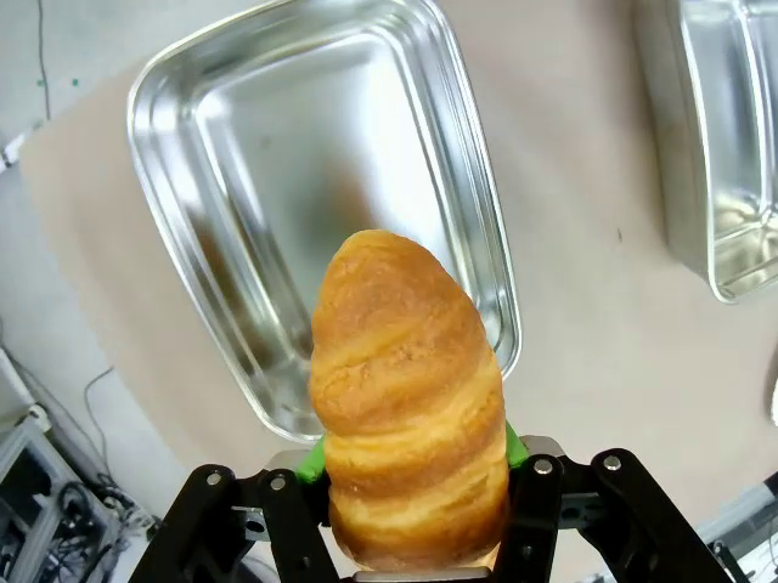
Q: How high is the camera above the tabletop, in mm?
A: 216 mm
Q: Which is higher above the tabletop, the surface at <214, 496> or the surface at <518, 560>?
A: the surface at <518, 560>
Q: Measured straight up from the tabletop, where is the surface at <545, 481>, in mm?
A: 152 mm
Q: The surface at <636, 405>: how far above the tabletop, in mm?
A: 0 mm
